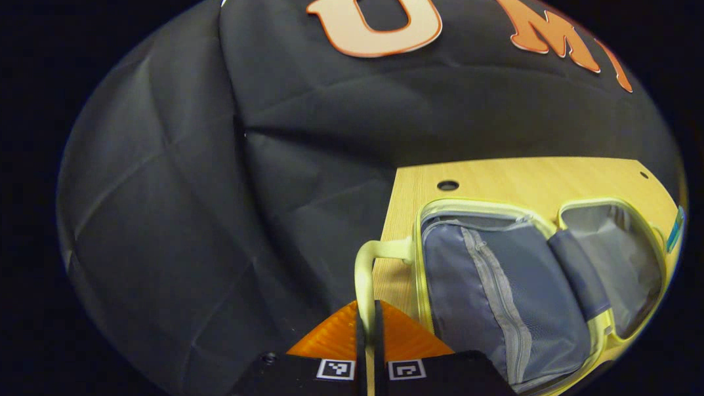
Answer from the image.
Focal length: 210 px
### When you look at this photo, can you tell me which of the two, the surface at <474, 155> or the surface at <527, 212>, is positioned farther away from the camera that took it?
I think the surface at <474, 155>.

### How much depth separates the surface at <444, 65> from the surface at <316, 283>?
0.384m.

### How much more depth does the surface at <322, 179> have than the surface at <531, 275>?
0.487m more distance.

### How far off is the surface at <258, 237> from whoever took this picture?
I'd estimate 0.645m.

